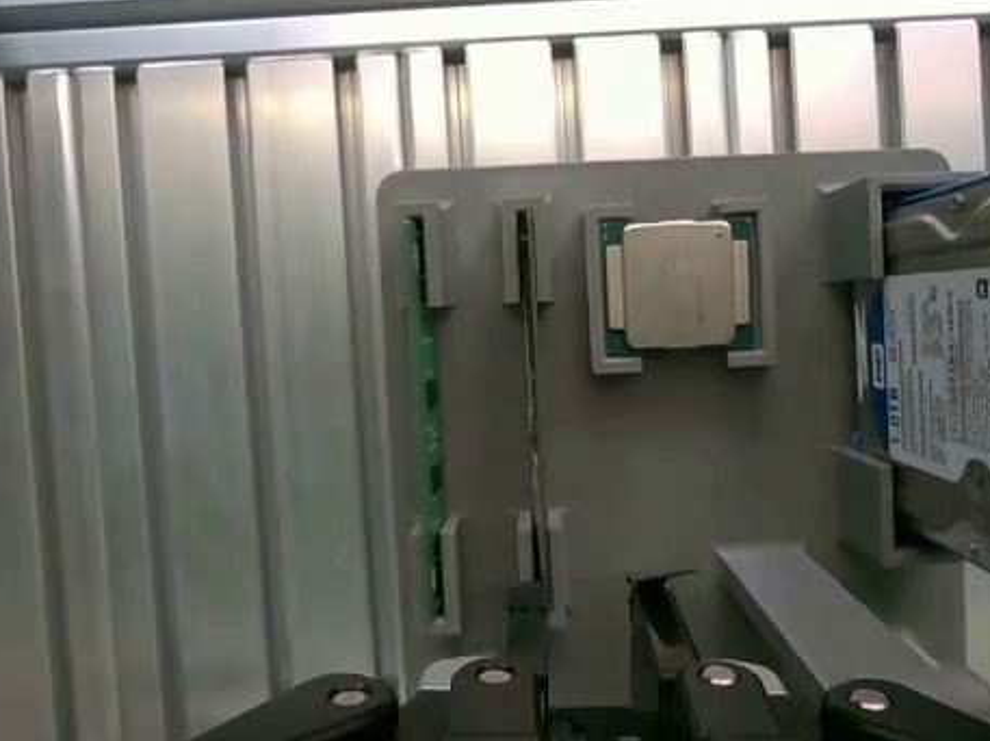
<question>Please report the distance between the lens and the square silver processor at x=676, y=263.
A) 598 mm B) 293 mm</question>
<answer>B</answer>
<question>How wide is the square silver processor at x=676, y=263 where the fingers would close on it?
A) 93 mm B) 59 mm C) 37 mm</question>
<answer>C</answer>
